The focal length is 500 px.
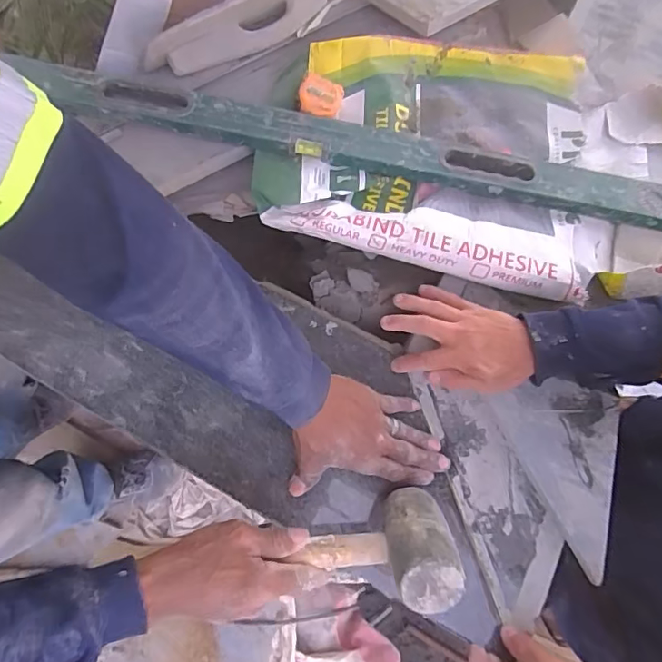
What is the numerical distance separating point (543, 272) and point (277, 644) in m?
1.07

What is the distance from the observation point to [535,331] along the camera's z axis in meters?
0.54

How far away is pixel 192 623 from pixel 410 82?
117.0 cm

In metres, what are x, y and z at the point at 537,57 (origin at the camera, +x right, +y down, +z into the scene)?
(0.289, -0.386, 0.685)

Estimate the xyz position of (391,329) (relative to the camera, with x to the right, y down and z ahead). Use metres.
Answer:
(0.067, -0.005, 0.572)

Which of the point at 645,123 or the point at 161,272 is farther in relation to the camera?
the point at 645,123

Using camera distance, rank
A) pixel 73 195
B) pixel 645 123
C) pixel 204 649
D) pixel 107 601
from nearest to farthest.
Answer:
pixel 73 195, pixel 107 601, pixel 645 123, pixel 204 649

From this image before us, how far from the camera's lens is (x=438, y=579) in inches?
17.60

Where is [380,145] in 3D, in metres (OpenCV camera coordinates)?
(0.061, -0.235, 0.616)

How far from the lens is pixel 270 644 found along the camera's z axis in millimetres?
1227

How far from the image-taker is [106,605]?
0.39 meters

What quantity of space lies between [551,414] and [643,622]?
0.654 ft

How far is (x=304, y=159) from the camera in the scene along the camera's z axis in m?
0.62

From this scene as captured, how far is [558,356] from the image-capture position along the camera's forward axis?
1.767 ft

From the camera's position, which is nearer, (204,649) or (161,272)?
(161,272)

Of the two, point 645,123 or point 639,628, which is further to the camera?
point 645,123

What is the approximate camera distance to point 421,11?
2.241 feet

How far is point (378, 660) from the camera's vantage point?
1291 mm

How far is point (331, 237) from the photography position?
580 millimetres

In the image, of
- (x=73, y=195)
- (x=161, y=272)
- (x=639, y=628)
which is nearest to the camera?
(x=73, y=195)

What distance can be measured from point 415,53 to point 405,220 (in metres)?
0.28

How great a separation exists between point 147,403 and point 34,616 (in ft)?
0.74

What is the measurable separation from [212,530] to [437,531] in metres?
0.20
